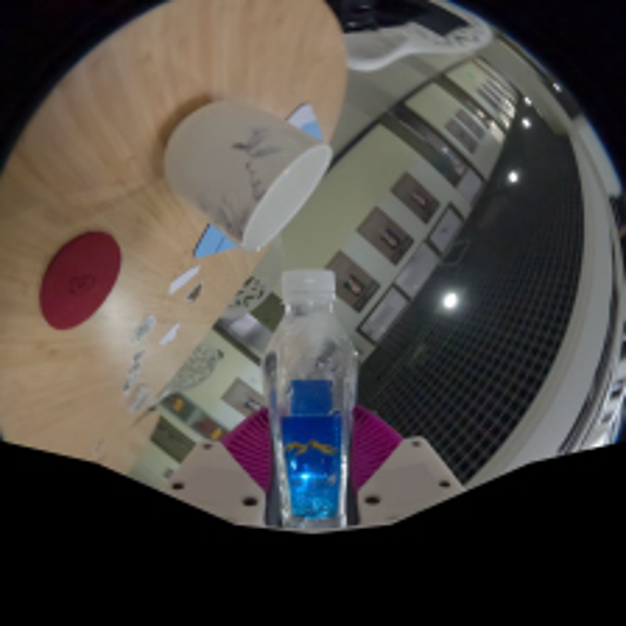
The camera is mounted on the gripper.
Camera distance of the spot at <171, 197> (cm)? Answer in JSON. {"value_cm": 18}
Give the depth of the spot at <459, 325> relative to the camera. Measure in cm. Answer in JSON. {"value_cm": 234}
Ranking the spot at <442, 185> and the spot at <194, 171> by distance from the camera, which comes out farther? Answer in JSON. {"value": "spot at <442, 185>"}
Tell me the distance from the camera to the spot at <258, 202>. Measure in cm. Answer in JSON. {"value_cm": 14}
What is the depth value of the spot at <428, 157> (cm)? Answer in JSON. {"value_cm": 370}
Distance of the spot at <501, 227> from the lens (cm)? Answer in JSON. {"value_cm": 248}
